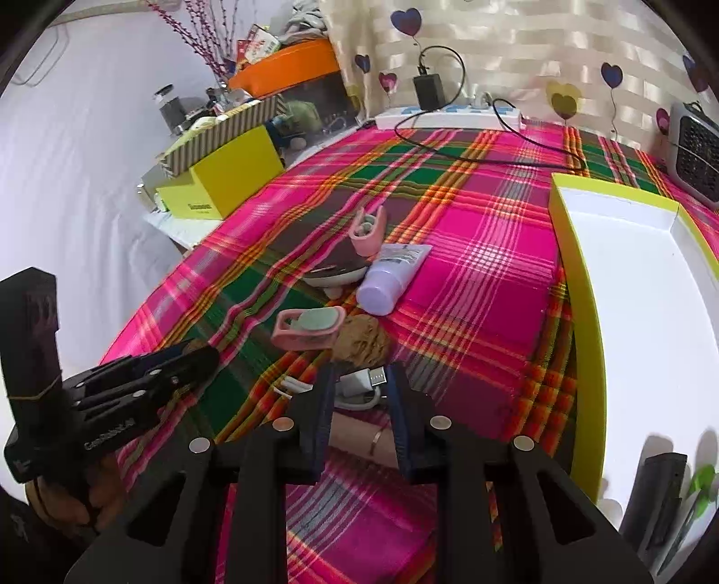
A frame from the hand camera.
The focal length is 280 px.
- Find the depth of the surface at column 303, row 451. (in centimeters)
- Roughly 7.1 centimeters.
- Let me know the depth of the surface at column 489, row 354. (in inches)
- The camera is 5.1 inches from the surface at column 489, row 354.
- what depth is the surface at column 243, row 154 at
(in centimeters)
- Estimated at 34.8 centimeters.
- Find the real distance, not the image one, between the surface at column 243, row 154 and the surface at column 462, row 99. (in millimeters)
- Estimated: 385 millimeters.
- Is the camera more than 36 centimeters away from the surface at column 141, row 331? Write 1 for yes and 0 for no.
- 0
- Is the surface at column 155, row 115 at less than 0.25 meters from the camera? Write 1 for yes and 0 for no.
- 0
